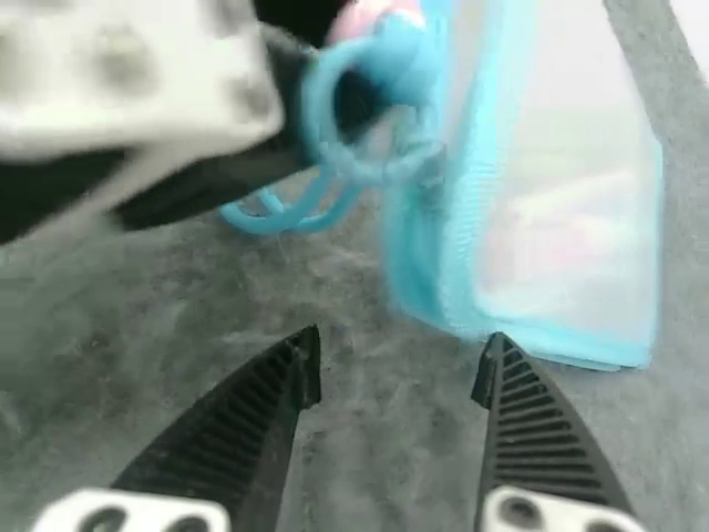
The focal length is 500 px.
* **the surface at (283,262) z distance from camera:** 18.5 cm.
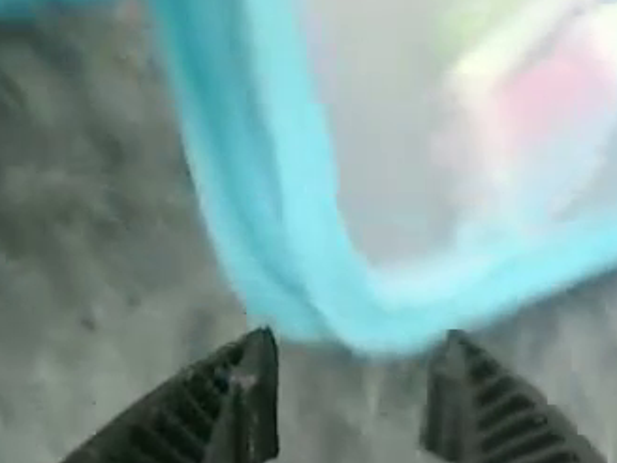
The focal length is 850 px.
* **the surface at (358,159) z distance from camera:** 19.3 cm.
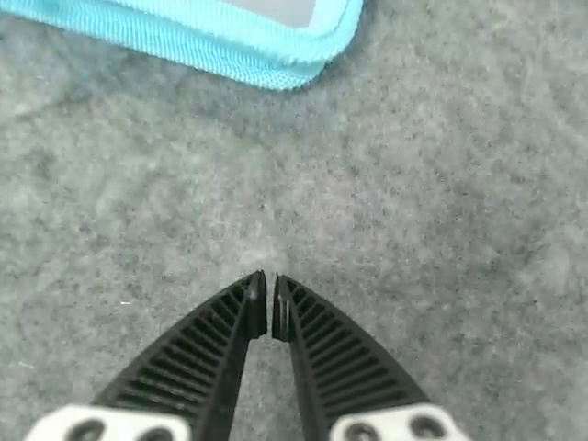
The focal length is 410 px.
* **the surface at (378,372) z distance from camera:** 9.1 cm.
